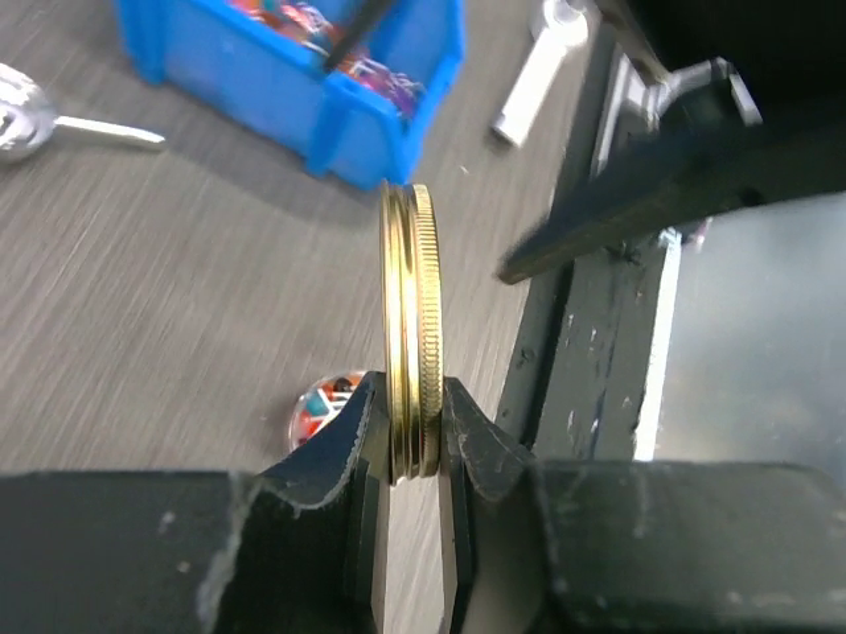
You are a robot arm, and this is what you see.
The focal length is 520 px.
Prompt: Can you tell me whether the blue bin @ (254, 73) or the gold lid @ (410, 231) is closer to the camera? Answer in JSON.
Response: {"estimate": "gold lid"}

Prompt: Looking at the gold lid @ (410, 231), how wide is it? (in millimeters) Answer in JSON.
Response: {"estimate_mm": 11}

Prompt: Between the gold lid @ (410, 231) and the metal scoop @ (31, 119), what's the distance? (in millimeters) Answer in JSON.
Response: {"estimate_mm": 334}

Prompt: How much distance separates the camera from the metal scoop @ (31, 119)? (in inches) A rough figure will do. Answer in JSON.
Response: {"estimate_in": 13}

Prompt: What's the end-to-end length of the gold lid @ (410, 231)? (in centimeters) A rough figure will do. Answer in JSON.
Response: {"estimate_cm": 7}

